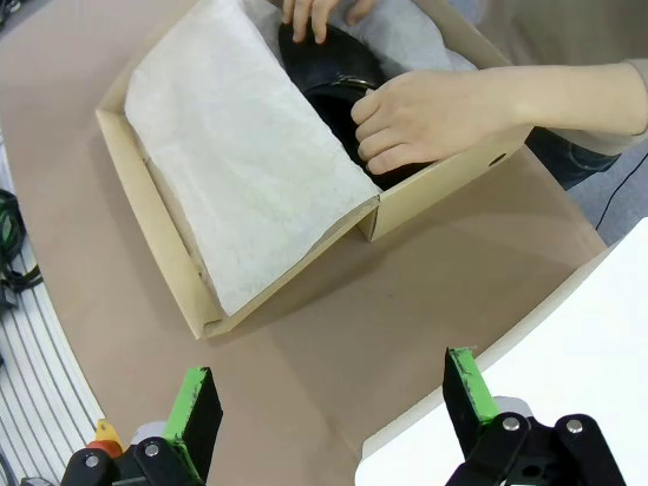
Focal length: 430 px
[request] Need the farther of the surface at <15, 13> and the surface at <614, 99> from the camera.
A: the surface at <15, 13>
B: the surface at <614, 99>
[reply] A
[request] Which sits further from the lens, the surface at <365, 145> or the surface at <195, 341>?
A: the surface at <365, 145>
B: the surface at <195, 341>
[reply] B
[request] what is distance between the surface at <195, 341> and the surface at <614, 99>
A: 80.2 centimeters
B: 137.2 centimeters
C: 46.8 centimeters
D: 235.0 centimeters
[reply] C
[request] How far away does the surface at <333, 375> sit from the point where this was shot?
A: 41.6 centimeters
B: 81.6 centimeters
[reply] A
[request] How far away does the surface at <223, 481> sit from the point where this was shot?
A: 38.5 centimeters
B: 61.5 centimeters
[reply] A
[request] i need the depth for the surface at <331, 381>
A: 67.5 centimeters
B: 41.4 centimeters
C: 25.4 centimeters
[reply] B
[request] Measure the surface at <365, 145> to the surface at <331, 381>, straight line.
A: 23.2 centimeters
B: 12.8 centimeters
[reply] A
